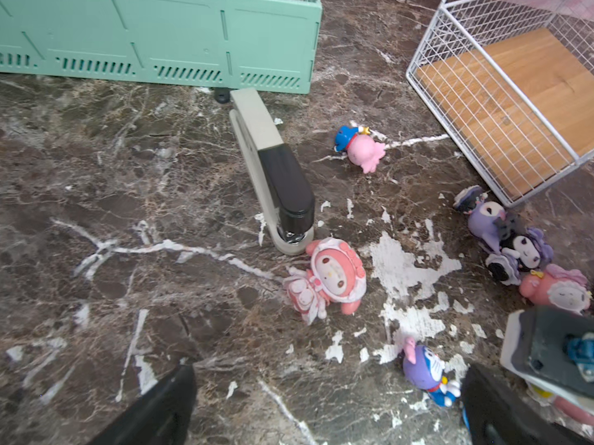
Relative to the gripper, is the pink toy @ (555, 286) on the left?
no

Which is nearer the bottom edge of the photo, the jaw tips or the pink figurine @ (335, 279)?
the jaw tips

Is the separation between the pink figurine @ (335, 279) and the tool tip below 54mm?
no

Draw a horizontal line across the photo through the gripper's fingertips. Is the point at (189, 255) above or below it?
above

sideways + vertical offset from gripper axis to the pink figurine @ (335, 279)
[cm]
0.5cm to the right; 4.0cm down

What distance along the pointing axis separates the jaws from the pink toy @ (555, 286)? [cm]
12.9cm

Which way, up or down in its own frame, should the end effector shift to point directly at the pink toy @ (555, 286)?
down

